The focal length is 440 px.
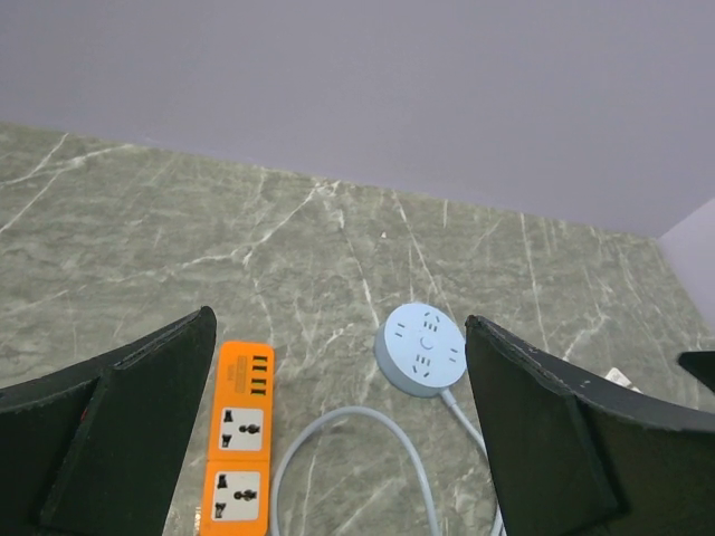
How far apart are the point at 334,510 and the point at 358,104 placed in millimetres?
439

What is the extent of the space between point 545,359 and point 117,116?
547mm

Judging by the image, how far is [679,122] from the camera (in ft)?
2.044

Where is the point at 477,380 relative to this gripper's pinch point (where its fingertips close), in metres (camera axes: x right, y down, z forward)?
(0.044, 0.016, -0.014)

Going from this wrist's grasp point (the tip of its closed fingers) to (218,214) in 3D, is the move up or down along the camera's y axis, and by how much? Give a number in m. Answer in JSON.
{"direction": "up", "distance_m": 0.083}

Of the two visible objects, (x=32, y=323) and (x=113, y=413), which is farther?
(x=32, y=323)

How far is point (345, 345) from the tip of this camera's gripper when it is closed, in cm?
32.8

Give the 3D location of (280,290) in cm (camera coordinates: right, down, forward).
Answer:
(-8.2, 2.2, 48.1)

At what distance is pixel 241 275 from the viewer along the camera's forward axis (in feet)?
1.558

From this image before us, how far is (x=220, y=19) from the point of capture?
0.432 metres

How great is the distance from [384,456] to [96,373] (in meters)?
0.371

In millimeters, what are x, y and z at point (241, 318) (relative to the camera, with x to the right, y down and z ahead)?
(-116, 49, 446)

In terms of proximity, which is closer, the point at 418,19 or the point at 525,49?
the point at 418,19

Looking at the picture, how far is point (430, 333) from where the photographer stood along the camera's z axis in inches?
19.03

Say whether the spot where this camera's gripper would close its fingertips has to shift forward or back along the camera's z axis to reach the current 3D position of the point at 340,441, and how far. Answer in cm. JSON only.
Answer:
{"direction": "forward", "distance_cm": 26.0}

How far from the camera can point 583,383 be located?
8.8cm

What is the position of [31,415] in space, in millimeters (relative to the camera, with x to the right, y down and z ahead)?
(-50, 22, 66)

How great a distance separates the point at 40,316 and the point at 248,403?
0.199 meters

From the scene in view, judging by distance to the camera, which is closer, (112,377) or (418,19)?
(112,377)

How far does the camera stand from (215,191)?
0.529m

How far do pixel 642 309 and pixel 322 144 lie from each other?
0.575 metres

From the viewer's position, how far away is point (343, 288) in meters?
0.513

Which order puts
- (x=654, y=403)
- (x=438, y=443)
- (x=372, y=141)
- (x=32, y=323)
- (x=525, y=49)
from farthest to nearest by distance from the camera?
(x=372, y=141), (x=525, y=49), (x=438, y=443), (x=32, y=323), (x=654, y=403)

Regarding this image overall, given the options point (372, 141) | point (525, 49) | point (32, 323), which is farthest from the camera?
point (372, 141)

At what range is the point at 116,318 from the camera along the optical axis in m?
0.401

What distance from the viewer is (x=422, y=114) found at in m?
0.555

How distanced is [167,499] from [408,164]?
0.564 metres
